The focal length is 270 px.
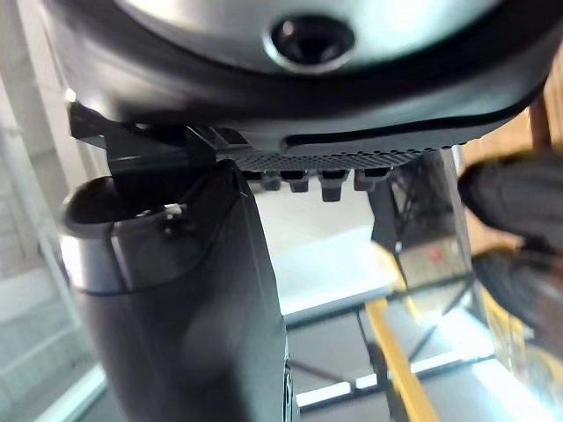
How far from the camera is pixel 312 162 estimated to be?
3.56 inches

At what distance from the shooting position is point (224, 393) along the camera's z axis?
6.2cm

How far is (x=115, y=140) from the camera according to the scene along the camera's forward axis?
62mm

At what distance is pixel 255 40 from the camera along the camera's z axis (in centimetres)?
4.5

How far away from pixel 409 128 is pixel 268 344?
2.75 inches

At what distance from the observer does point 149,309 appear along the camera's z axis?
0.05m

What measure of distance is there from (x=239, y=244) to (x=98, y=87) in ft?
0.14

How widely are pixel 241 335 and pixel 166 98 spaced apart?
0.06m

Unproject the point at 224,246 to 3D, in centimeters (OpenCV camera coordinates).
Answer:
(-1.4, 0.7, 6.0)

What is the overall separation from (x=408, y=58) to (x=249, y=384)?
0.08 m

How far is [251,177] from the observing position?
12.5cm

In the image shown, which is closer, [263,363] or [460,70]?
[460,70]

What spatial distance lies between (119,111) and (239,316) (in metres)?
0.05

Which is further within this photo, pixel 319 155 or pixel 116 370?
pixel 319 155

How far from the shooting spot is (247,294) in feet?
0.22

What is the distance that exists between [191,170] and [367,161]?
0.189ft

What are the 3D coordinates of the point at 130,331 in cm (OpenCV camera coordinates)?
(-3.0, 2.2, 5.0)

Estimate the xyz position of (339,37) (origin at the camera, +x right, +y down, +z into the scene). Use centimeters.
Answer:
(0.9, -3.0, 4.5)

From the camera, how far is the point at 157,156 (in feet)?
0.21

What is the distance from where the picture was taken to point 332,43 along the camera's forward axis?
4.6 cm
